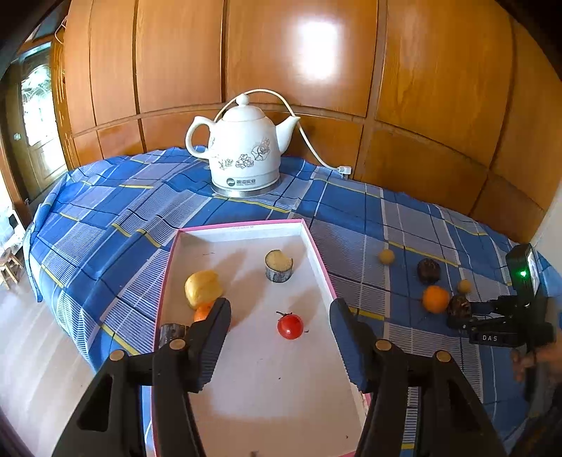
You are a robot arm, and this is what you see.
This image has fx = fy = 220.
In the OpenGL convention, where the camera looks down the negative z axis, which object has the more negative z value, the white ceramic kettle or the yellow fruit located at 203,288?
The white ceramic kettle

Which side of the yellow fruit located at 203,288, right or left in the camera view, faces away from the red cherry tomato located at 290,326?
Left

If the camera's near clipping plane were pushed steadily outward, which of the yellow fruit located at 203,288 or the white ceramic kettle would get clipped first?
The yellow fruit

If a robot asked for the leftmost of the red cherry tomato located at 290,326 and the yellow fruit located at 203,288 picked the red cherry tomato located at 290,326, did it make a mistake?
Yes

